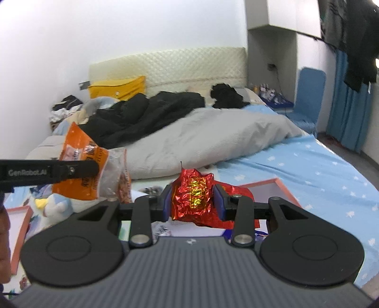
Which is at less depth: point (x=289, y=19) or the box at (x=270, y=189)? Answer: box at (x=270, y=189)
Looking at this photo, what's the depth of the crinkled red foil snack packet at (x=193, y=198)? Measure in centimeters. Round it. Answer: 14
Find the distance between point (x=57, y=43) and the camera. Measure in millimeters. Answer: 1437
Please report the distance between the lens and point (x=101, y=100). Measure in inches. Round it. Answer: 53
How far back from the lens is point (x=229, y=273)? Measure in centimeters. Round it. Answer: 4
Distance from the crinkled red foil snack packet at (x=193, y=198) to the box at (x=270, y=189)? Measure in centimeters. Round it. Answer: 39
